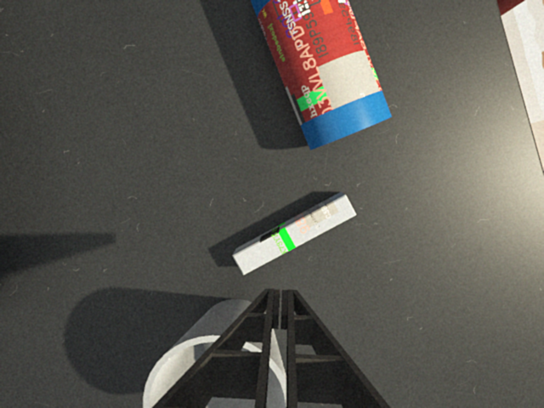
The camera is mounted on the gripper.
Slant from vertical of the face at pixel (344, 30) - 57°
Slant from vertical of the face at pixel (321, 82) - 71°
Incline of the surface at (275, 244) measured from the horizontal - 0°
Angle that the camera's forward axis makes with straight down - 7°
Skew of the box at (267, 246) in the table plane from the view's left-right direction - 29°
